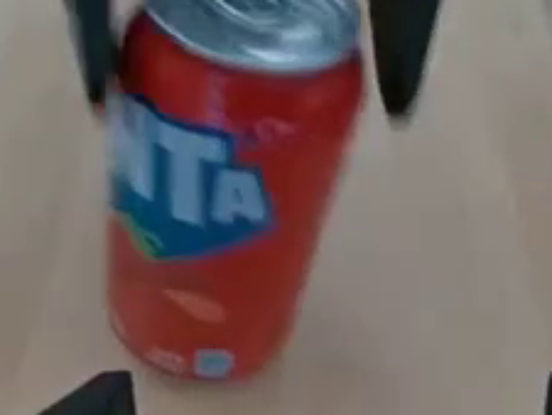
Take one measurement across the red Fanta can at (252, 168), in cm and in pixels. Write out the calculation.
Actual size ≈ 5.9 cm
Edges: (110, 137), (335, 187)
Size in the image = √((335 − 110)² + (187 − 137)²) = 230 px
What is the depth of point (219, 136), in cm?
18.3
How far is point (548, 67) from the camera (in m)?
0.42
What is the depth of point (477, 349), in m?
0.29
